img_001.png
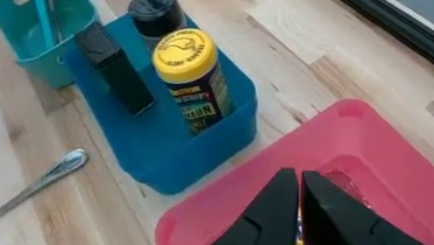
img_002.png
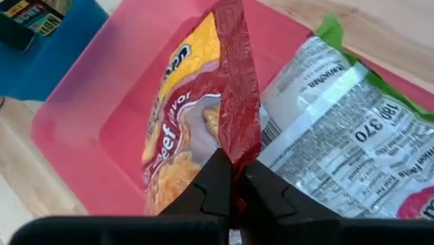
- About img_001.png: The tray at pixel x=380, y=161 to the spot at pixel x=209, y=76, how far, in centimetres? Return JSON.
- {"estimate_cm": 15.8}
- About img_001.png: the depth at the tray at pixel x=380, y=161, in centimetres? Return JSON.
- {"estimate_cm": 30.3}
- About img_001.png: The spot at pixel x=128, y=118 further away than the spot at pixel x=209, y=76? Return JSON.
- {"estimate": true}
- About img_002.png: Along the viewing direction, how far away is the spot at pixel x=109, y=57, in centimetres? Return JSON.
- {"estimate_cm": 23.9}
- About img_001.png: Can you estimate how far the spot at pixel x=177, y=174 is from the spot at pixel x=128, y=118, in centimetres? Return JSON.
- {"estimate_cm": 12.0}
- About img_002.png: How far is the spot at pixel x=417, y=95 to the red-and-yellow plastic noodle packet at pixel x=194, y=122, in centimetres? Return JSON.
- {"estimate_cm": 17.8}
